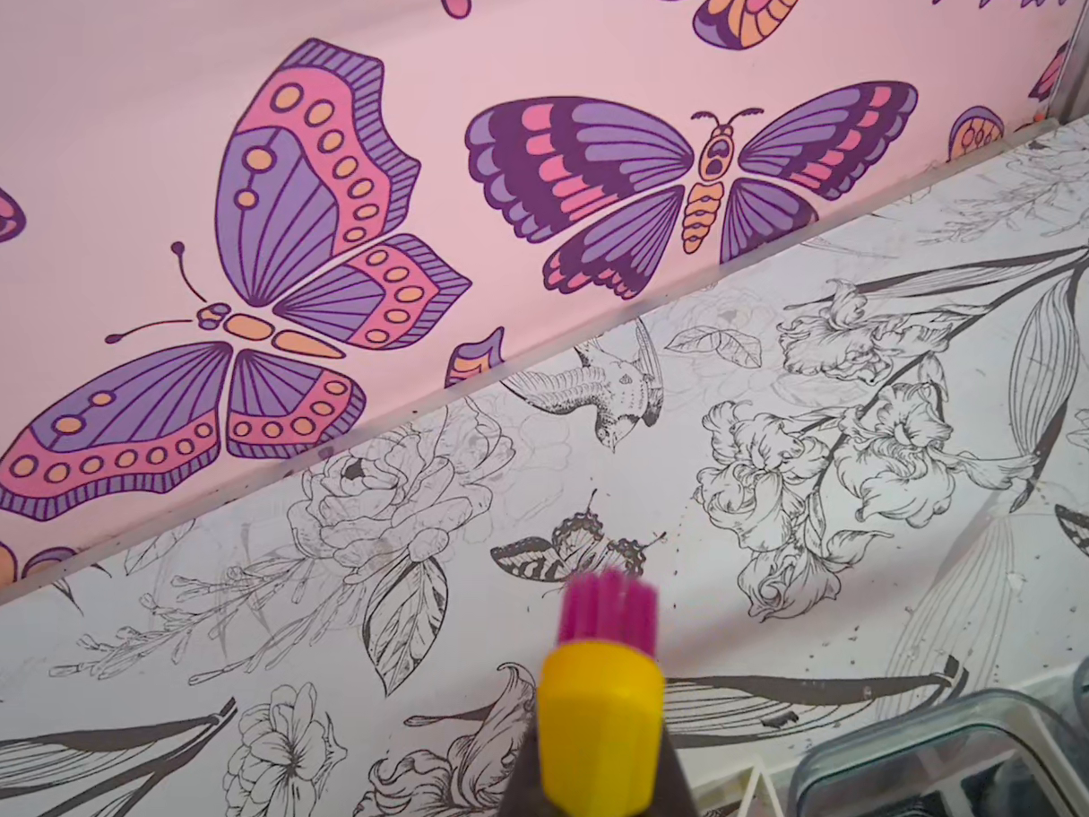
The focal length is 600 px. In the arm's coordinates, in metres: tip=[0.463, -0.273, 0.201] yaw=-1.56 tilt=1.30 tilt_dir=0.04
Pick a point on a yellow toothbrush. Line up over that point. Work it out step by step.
Yellow toothbrush: pixel (598, 722)
Spot straight below the gripper: (602, 724)
Error right in the picture ≈ 0.004 m
Error up in the picture ≈ -0.010 m
Picture right, in the arm's axes = (cos(yaw), sin(yaw)) = (cos(-1.56), sin(-1.56)) = (0.011, -1.000)
Picture up, in the arm's axes = (-sin(yaw), cos(yaw)) = (1.000, 0.011)
Move = error right × picture right + error up × picture up = 0.004 × (0.011, -1.000) + (-0.010) × (1.000, 0.011) = (-0.010, -0.004) m
New position = tip + move = (0.463, -0.273) + (-0.010, -0.004) = (0.453, -0.277) m
Length of the move = √((-0.010)² + (-0.004)²) = 0.011 m
Lined up before the move (within 0.02 m)? 0.011 < 0.02, so yes
